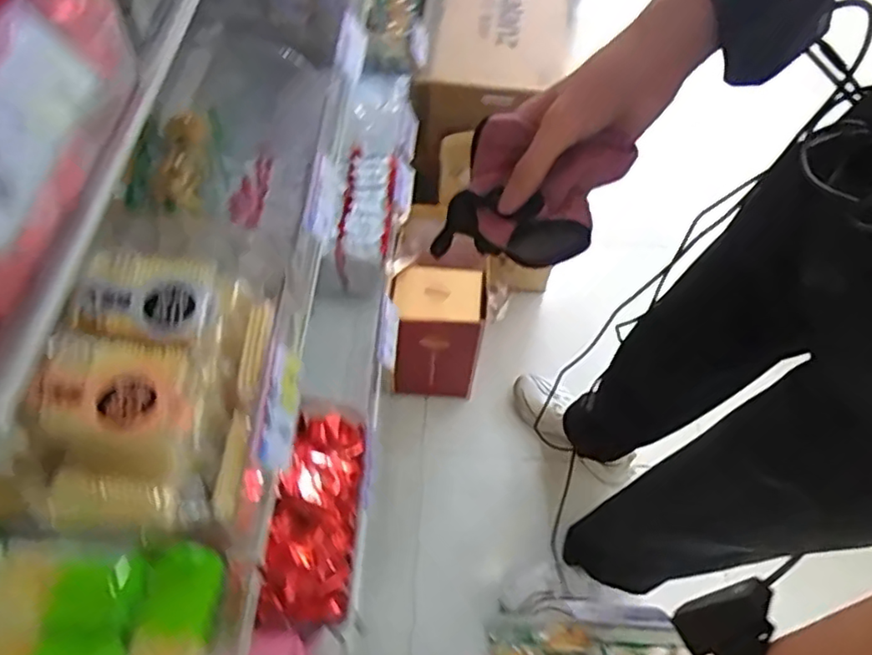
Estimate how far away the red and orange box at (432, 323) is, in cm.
119.4
